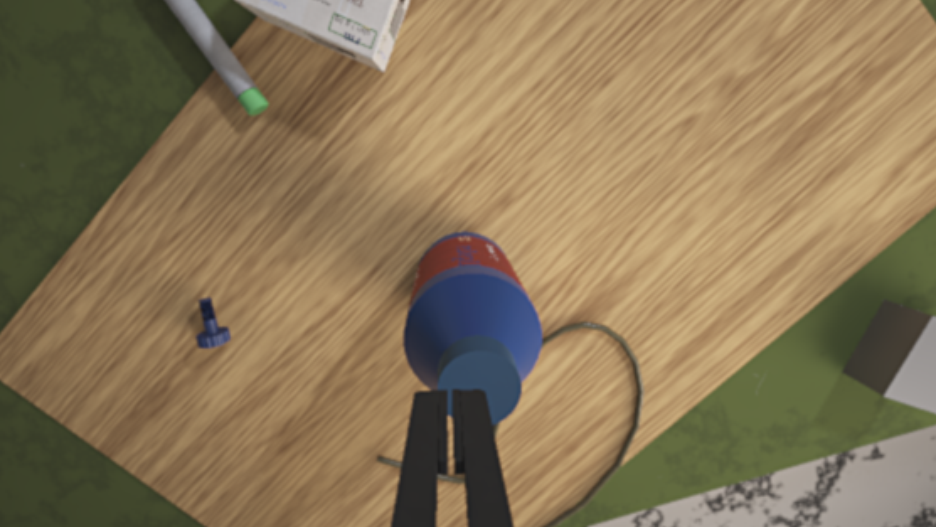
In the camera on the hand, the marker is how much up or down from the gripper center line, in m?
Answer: up by 0.131
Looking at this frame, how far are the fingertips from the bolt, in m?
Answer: 0.218
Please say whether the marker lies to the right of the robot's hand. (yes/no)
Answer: No.
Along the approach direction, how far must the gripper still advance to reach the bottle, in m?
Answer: 0.051
